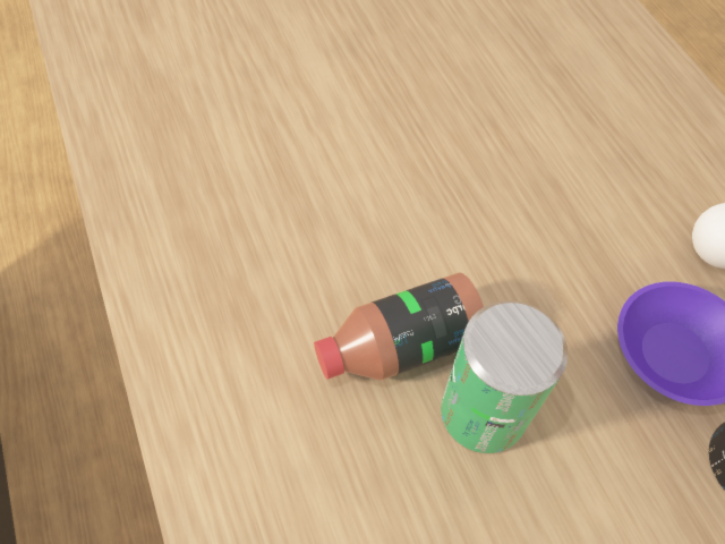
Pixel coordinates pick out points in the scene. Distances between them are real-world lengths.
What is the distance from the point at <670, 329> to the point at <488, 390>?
9.0 in

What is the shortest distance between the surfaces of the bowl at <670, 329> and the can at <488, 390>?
3.2 in

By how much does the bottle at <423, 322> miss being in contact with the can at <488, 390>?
0.4 in

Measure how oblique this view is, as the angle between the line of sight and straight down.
32°

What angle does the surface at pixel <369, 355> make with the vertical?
37°

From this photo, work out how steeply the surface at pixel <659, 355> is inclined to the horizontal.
0°

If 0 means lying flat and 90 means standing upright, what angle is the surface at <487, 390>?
89°

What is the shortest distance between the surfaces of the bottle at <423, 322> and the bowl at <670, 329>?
4.1 in

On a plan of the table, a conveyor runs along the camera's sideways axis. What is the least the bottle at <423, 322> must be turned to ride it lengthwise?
22°

